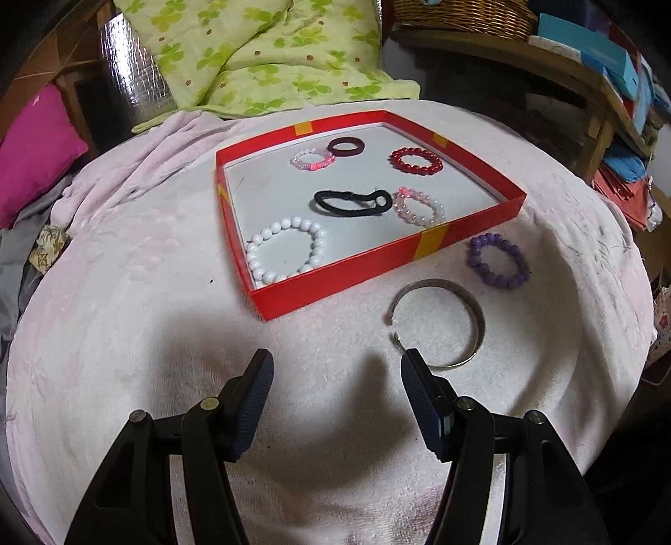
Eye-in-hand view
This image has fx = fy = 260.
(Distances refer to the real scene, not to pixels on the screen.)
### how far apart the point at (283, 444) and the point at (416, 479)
7.4cm

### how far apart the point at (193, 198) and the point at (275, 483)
30.6cm

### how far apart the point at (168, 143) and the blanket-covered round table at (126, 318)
37.1cm

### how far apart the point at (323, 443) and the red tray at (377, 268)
11.2cm

